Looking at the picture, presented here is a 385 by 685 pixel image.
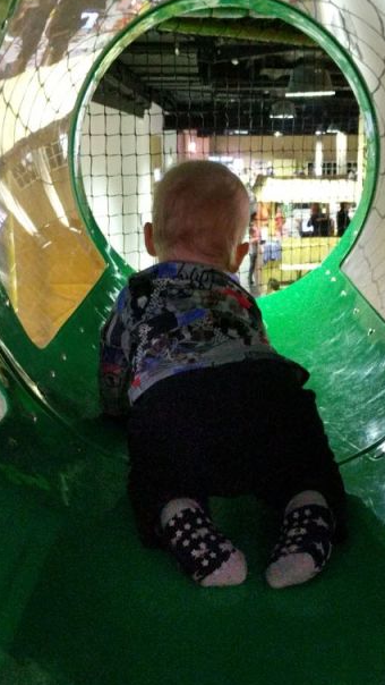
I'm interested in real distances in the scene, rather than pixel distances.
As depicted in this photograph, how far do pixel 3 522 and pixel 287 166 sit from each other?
4829mm

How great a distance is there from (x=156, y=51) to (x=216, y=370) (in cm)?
360

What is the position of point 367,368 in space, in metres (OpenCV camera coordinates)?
(0.40, 0.06, 2.18)

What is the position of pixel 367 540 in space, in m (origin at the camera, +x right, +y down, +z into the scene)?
(0.25, 0.29, 1.36)

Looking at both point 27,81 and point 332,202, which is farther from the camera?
point 332,202

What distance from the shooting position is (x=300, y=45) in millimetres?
4079

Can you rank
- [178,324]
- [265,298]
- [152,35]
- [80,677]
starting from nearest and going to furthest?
[80,677]
[178,324]
[265,298]
[152,35]

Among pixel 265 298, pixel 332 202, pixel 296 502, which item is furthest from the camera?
pixel 332 202

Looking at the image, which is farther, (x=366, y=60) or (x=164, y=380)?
(x=366, y=60)

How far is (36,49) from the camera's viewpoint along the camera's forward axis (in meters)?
2.45

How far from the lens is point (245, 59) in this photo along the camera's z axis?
4.53m

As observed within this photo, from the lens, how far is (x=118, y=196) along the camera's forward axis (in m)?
5.47

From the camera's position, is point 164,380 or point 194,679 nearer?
point 194,679

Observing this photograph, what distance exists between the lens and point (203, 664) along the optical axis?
108 centimetres

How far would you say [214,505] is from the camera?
156cm

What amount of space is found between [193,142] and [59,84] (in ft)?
9.57

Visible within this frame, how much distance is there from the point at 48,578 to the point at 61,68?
189 centimetres

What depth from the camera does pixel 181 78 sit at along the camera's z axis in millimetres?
5375

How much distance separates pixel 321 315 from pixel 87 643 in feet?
6.13

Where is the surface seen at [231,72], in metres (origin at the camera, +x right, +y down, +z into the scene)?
(0.21, -1.47, 5.22)

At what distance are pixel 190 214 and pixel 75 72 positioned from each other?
131 cm

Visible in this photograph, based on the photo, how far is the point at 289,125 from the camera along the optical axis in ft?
19.2

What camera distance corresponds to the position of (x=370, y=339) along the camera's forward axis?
235cm
